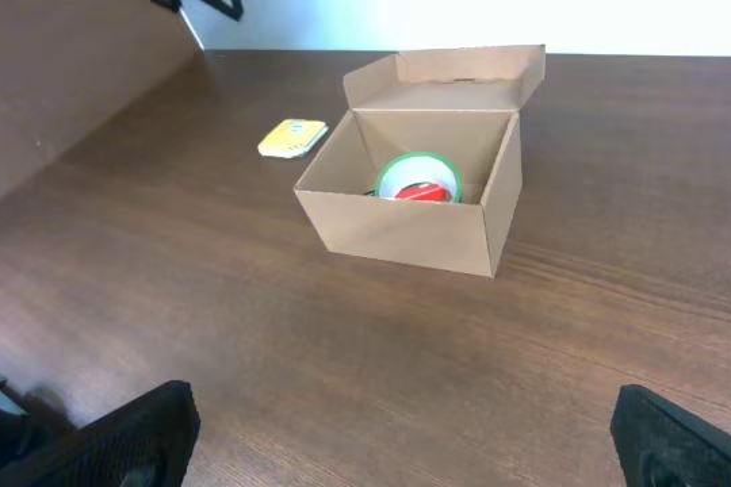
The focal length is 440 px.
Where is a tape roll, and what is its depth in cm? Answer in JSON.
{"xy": [414, 168], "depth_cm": 46.9}
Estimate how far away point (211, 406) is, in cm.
40.8
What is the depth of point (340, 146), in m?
0.493
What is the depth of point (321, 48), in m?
0.888
